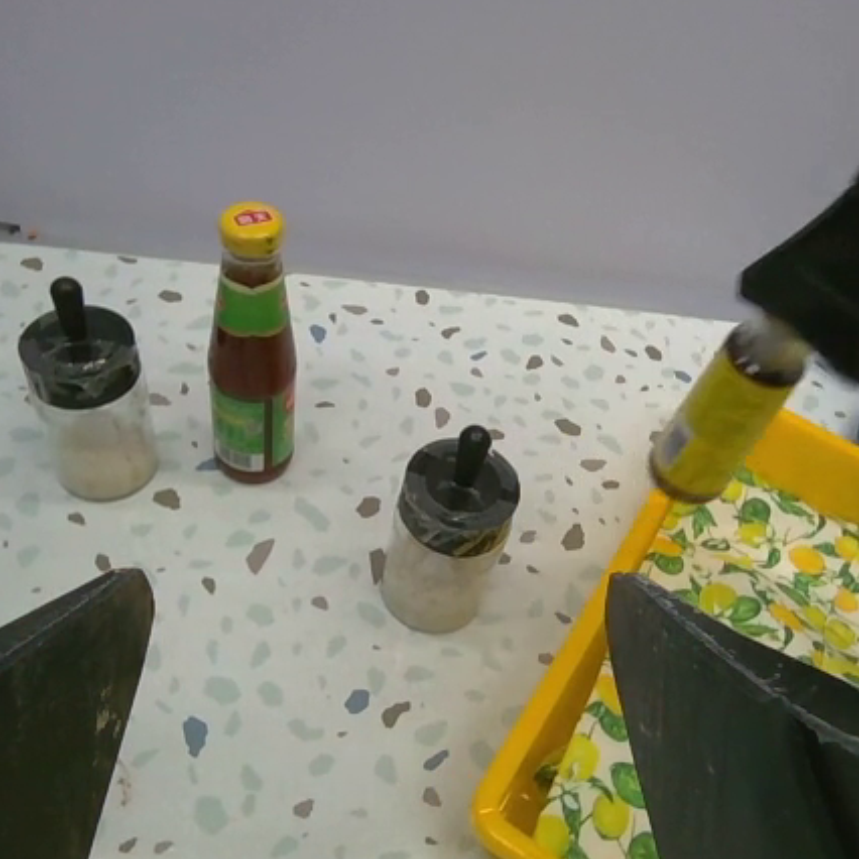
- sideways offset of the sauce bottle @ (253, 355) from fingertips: 0.084m to the left
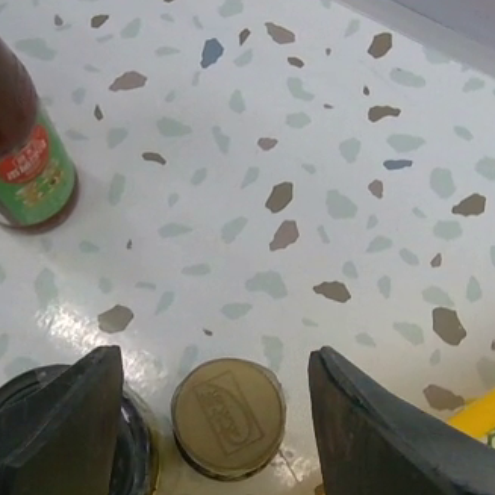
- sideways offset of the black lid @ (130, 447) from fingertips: 0.026m to the left
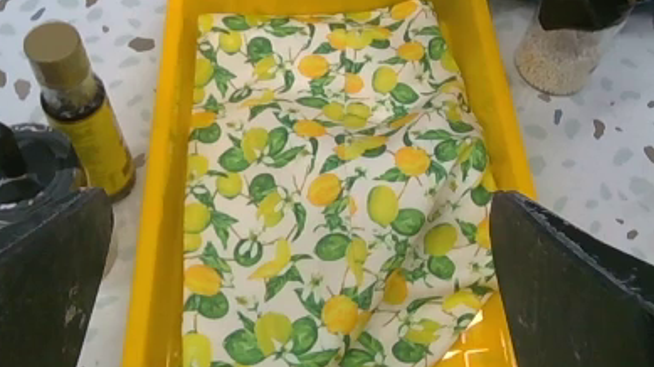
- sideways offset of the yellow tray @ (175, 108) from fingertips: 0.098m to the left
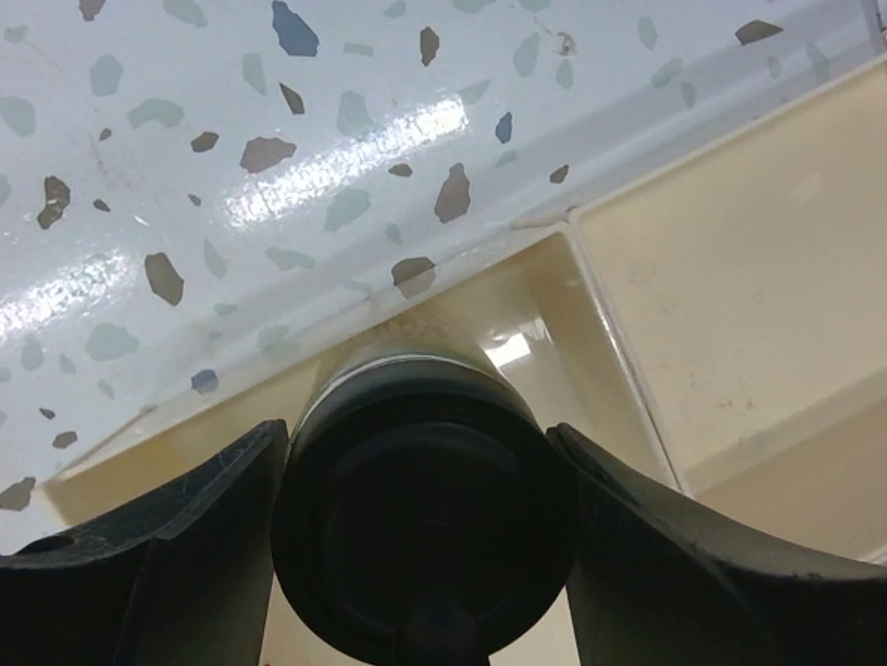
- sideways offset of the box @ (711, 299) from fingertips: 0.120m to the right
